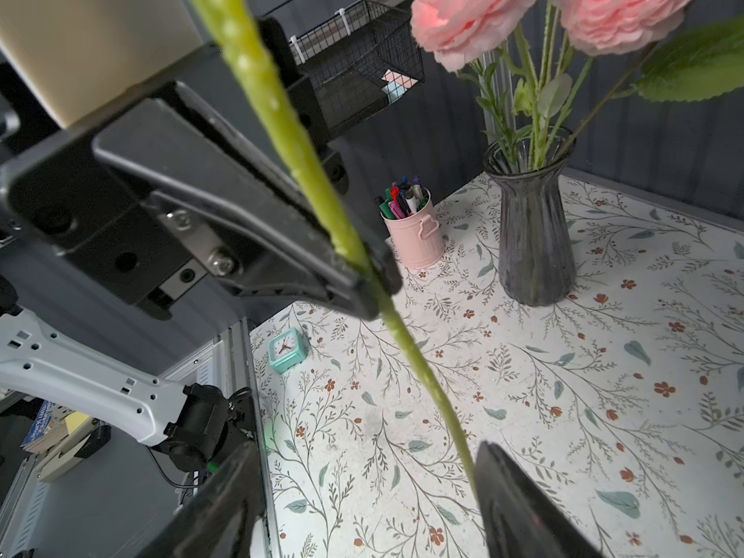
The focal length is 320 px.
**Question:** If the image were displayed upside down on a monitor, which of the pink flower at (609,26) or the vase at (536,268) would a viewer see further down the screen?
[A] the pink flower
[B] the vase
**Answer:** A

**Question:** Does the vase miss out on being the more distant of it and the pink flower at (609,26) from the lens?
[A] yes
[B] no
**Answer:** B

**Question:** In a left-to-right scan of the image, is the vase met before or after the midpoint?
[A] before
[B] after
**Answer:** B

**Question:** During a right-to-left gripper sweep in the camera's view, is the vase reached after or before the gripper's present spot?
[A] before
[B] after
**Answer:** A

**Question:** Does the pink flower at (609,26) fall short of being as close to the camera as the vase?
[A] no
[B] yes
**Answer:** A

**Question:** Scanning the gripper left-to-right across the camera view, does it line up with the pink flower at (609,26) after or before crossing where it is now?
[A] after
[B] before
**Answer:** A

